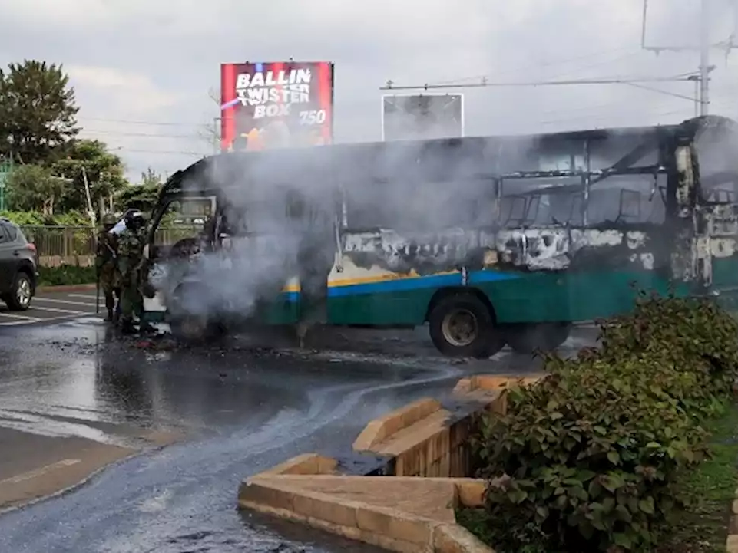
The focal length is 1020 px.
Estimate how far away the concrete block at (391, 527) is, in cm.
508.2
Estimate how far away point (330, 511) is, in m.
5.410
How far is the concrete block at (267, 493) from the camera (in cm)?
576.6
